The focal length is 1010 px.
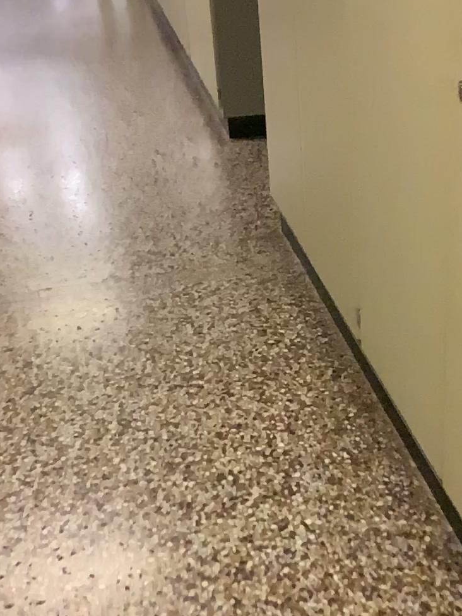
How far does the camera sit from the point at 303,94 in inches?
110

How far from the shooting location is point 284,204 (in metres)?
3.18

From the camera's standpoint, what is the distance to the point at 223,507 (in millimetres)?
2288

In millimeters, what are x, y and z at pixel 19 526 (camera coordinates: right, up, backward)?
(-488, -502, -2295)

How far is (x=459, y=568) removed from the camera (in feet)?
6.63

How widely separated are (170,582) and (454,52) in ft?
3.85

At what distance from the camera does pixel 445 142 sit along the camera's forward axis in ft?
5.79

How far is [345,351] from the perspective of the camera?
289 cm

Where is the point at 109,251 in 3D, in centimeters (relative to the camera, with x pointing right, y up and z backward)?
(-46, 21, -383)

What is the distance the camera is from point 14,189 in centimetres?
458

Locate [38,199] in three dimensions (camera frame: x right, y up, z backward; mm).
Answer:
(-841, 471, -4436)

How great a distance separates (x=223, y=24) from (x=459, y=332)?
2280 mm

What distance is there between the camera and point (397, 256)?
7.05 ft

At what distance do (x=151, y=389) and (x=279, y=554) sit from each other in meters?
0.84

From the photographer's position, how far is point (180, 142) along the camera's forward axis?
495cm
